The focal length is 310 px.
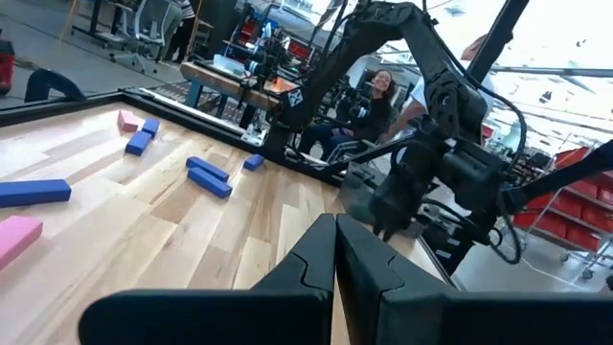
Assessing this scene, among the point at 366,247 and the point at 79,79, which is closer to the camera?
the point at 366,247

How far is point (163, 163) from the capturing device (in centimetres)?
52.2

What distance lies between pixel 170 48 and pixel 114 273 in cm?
553.2

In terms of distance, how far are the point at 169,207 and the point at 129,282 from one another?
0.145 metres

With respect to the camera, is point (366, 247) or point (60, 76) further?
point (60, 76)

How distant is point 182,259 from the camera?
34.1 centimetres

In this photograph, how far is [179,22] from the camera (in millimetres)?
4759

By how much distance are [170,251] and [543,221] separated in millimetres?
4869

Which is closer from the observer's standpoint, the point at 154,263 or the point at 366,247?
the point at 366,247

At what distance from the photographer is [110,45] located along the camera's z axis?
488.2cm

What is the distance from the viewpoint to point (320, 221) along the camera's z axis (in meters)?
0.096

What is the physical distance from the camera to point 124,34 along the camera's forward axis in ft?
15.589

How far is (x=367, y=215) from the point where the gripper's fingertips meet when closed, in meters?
0.546

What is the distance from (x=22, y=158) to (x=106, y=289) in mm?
241

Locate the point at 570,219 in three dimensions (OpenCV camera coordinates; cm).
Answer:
(327.3, 55.8, 383.7)

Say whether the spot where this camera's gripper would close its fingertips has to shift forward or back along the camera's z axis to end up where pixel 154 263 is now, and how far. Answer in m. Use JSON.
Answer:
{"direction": "forward", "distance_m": 0.209}

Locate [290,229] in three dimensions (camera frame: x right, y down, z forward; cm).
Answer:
(-2.9, 8.7, 50.0)

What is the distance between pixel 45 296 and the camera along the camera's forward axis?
24.2cm

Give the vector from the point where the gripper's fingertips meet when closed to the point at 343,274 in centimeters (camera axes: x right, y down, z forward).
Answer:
(0.0, 0.9, -2.2)

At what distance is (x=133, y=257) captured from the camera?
0.314 m

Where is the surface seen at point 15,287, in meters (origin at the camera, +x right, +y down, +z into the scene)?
(-0.228, 0.088, 0.240)

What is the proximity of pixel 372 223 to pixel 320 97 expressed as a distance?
30.5 cm

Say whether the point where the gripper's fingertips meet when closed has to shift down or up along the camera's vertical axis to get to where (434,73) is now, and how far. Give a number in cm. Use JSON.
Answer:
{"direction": "up", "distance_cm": 17.3}

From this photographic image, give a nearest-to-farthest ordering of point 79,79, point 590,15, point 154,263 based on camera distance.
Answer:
1. point 154,263
2. point 79,79
3. point 590,15

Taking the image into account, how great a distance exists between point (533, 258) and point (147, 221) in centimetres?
489.9

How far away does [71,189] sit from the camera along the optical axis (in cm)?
34.4

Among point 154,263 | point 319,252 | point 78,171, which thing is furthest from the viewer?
point 78,171
